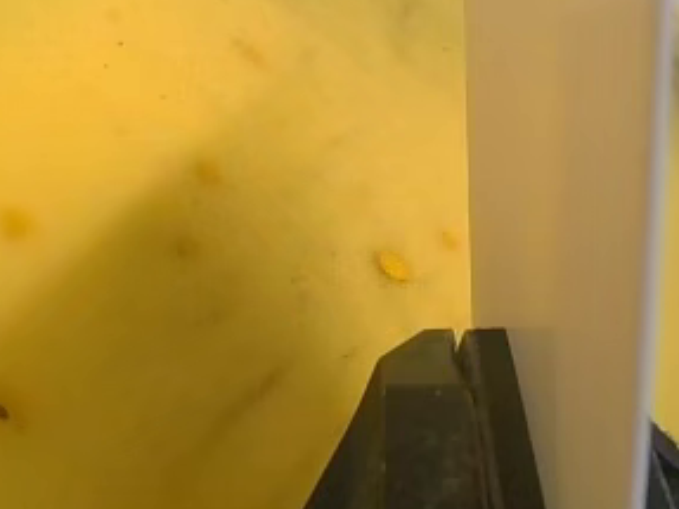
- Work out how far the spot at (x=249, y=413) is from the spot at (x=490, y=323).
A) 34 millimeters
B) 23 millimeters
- A) 34 millimeters
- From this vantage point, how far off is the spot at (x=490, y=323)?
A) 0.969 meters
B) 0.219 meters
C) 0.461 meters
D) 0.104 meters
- D) 0.104 meters
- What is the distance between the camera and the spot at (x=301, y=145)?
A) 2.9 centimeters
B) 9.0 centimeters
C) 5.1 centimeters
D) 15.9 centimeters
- D) 15.9 centimeters
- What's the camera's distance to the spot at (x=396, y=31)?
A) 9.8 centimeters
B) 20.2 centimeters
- B) 20.2 centimeters
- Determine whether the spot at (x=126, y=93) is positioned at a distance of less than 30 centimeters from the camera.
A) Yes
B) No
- A) Yes
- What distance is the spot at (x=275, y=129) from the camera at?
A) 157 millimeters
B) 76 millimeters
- A) 157 millimeters
